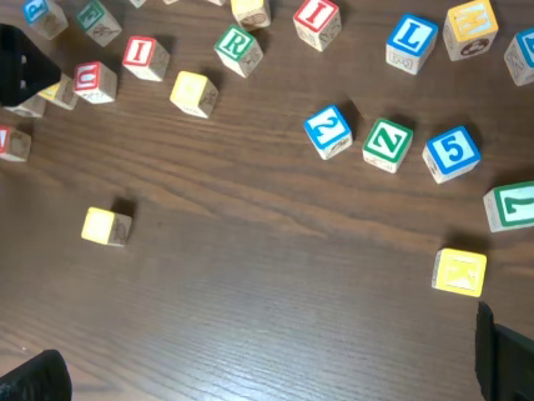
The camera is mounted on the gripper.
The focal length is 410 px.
**Question:** For a straight-on approach to the blue-faced cube at (x=411, y=41), what lateral and vertical repositioning does the gripper need first in m?
**Answer:** 0.120 m to the right and 0.069 m up.

**Question:** how much further forward from the jaw tips to the yellow cube at (x=458, y=275)
(in m)
**Answer:** 0.179 m.

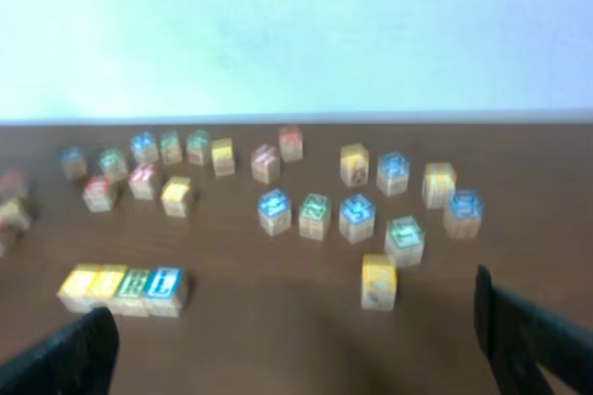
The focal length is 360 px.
**Question:** how much further forward from the jaw tips to the blue-faced cube at (x=465, y=209)
(in m)
**Answer:** 0.286 m.

